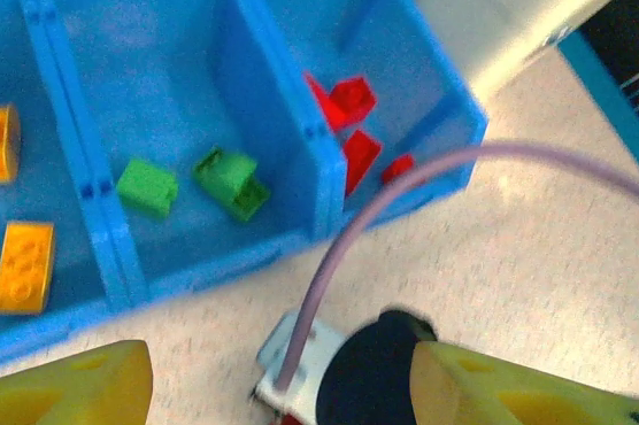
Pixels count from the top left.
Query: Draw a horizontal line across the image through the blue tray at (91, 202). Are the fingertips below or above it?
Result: below
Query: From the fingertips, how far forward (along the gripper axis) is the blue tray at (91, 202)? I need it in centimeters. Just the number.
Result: 16.2
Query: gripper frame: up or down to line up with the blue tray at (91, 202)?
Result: down
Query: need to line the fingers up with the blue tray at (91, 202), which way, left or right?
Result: left
